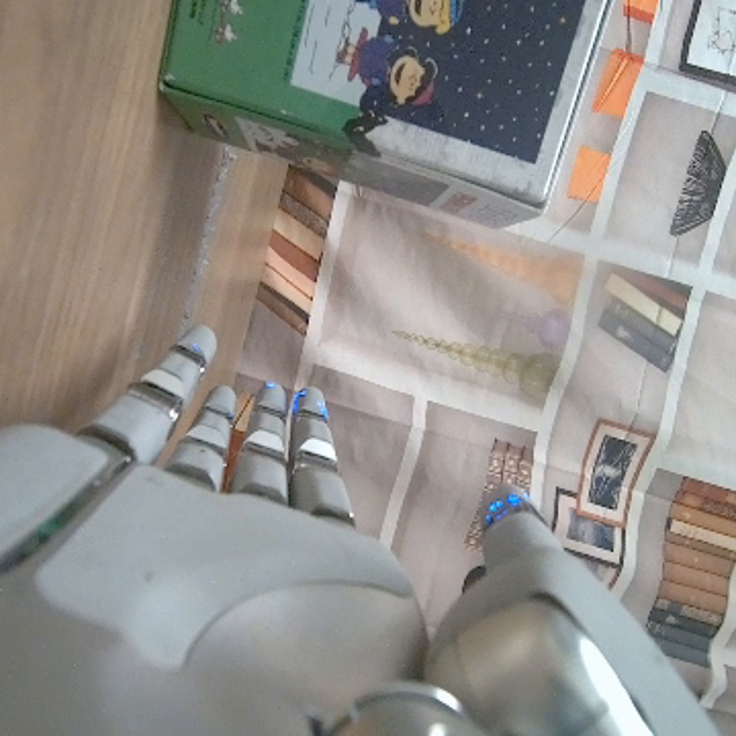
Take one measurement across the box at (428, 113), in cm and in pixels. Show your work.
Real size ≈ 15.2 cm
Edge pixels: (180, 113), (573, 113)
Size in the image = 573 − 180 = 393 px
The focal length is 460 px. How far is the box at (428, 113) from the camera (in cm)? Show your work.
Distance = focal length × real size ÷ size in the image = 460 × 15.2 ÷ 393 = 17.8 cm
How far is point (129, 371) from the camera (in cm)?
21.0
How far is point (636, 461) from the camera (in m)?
0.566
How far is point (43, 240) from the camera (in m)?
0.126
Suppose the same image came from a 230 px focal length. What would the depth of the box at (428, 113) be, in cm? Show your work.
Distance = focal length × real size ÷ size in the image = 230 × 15.2 ÷ 393 = 8.9 cm
